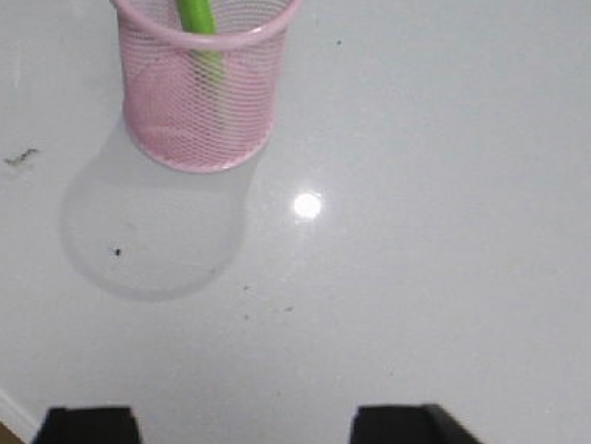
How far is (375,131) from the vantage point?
0.43 meters

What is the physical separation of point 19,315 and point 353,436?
272mm

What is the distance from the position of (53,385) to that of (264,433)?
0.10m

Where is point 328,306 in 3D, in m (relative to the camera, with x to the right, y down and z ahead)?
(0.016, 0.040, 0.369)

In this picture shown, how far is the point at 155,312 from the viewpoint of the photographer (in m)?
0.35

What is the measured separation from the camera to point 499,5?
0.49 meters

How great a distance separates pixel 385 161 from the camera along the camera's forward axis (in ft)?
1.37

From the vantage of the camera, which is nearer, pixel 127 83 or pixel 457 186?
pixel 127 83

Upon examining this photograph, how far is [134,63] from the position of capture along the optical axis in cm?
33.9

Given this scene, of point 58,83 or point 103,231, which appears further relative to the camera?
point 58,83

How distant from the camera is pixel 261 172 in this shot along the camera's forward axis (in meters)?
0.40

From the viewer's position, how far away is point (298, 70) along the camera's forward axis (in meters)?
0.44

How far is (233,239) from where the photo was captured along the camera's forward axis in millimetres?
380

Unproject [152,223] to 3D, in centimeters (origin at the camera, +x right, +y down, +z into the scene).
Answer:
(-7.1, 0.1, 37.8)

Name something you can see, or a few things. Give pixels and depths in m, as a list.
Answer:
- holder (201,49): 0.313 m

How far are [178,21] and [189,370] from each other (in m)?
0.17

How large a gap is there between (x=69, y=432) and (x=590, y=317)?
0.33 m

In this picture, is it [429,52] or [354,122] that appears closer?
[354,122]
